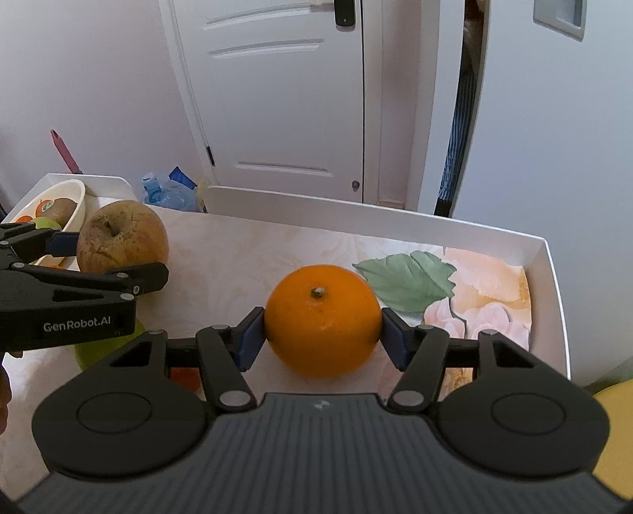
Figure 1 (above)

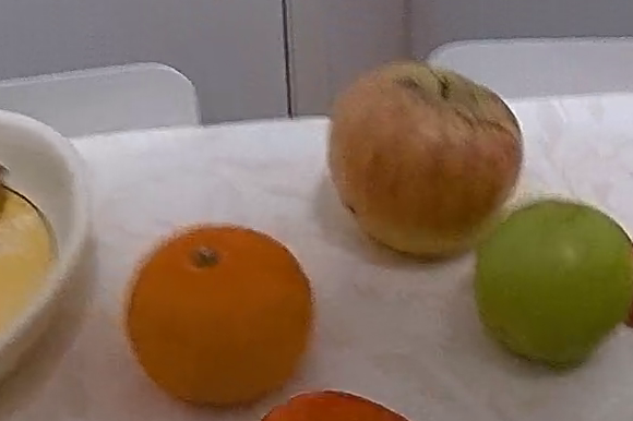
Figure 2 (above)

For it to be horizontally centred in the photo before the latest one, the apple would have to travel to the right.
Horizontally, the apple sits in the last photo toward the right.
